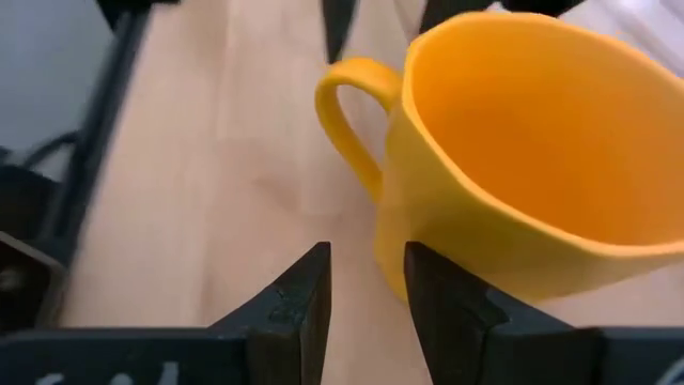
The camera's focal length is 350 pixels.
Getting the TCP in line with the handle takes 0.004 m to the left and 0.053 m up.
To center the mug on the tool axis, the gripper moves 0.070 m to the right and 0.010 m up.
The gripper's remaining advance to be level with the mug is 0.043 m.
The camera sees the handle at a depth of 0.117 m.
